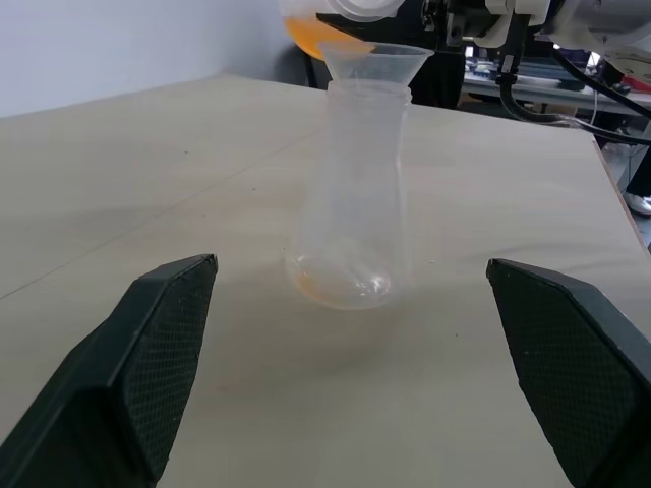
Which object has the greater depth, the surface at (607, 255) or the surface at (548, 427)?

surface at (607, 255)

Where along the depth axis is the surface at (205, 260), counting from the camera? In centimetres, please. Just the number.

9.6

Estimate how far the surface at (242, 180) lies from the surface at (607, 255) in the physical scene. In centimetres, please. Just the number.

35.1

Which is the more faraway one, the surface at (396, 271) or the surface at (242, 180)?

surface at (242, 180)

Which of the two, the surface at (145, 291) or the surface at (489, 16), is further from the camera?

surface at (489, 16)

